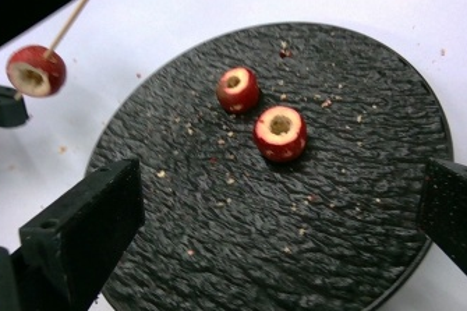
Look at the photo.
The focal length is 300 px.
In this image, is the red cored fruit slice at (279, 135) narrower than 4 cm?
Yep.

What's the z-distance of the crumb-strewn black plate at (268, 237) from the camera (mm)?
150 mm.

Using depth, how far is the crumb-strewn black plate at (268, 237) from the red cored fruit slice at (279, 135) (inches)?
2.1 in.

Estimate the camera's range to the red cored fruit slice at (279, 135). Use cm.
16.2 cm.

